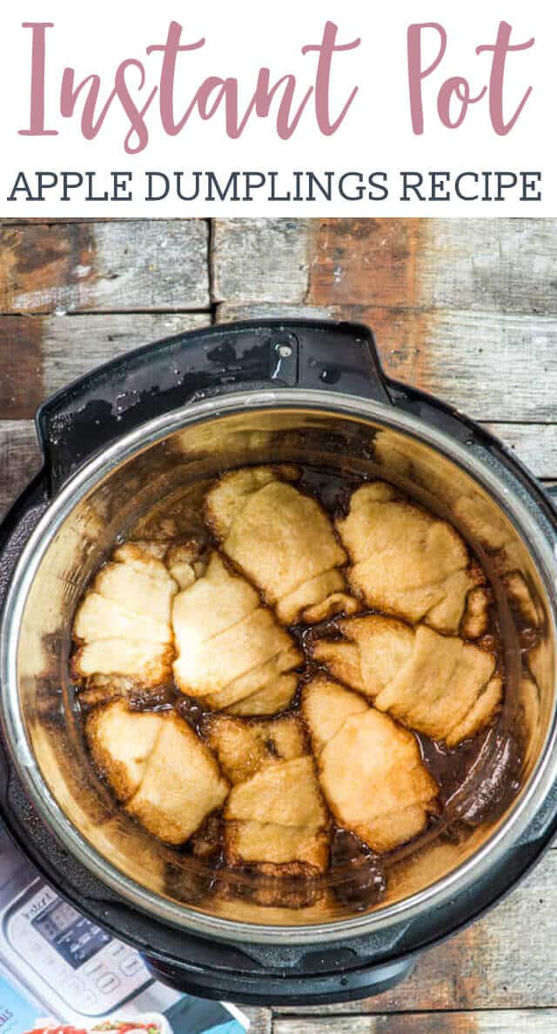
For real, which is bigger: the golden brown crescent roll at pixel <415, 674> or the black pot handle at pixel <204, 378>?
The black pot handle
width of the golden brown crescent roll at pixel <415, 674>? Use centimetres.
About 4.5 cm
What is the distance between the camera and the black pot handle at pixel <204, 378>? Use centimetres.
About 68.6 cm
